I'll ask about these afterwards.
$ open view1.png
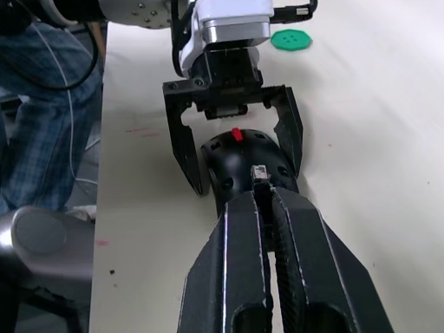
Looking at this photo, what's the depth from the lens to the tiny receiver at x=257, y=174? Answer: I'd estimate 10.3 centimeters.
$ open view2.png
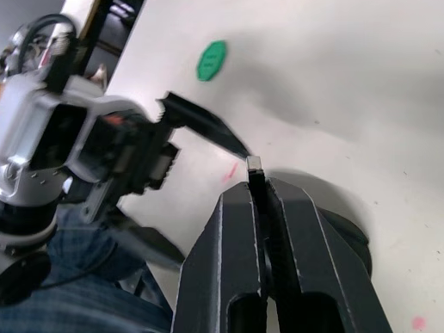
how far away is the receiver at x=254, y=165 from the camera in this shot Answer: The depth is 9.8 centimeters.
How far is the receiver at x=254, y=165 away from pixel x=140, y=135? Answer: 12.9 centimeters or so.
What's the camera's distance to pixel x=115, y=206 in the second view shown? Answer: About 21.9 centimeters.
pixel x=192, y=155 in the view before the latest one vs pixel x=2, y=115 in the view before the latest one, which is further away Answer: It's pixel x=2, y=115 in the view before the latest one.
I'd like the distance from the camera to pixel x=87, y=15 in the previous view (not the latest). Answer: About 31.2 centimeters from the camera.
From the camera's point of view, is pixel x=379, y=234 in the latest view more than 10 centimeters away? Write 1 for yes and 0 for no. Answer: 1
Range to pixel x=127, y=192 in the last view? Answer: About 22.3 centimeters.
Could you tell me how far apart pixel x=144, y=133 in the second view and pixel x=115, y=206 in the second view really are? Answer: Around 5.1 centimeters.
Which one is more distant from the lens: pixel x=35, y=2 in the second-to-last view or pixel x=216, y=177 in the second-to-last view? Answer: The more distant is pixel x=35, y=2 in the second-to-last view.
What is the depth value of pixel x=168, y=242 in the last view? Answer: The camera is 20.3 centimeters from pixel x=168, y=242 in the last view.
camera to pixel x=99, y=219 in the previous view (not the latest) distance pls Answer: It's about 24.5 centimeters away.
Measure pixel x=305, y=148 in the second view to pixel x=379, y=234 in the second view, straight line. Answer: Straight line: 8.0 centimeters.
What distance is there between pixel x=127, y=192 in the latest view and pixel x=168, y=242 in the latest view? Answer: Approximately 4.6 centimeters.
